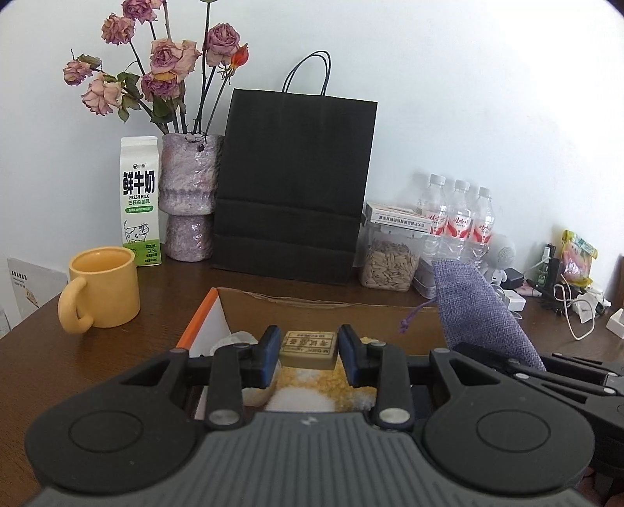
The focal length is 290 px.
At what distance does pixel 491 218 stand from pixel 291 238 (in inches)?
17.10

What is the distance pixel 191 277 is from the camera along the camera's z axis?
465mm

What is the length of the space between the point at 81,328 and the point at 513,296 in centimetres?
72.6

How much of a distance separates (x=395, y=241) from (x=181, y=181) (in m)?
0.390

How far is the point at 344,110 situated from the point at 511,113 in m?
0.438

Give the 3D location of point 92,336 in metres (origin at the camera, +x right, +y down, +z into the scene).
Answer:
(-0.262, 0.092, 0.269)

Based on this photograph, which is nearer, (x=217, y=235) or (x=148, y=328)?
(x=148, y=328)

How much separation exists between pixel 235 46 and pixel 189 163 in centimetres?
21.4

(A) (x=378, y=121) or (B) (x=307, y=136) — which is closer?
(B) (x=307, y=136)

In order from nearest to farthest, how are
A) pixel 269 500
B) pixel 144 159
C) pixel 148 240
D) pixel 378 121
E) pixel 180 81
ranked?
pixel 269 500
pixel 180 81
pixel 144 159
pixel 148 240
pixel 378 121

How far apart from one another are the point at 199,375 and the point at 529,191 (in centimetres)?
78.4

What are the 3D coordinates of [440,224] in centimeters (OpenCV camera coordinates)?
(26.6, -7.4, 55.0)

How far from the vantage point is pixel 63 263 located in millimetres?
650

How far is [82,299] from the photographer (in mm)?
259

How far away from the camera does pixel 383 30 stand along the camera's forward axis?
46.0 centimetres

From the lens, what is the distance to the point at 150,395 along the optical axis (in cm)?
6.0

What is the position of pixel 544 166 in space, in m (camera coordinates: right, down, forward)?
(0.602, -0.241, 0.538)

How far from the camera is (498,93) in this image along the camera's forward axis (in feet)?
1.606

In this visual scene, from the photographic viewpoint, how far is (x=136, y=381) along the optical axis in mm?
72

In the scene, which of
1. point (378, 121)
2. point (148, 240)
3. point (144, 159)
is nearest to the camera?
point (144, 159)

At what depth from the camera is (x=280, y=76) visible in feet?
1.645

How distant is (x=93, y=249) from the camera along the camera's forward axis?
1.053 ft

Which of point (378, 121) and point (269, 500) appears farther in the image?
point (378, 121)
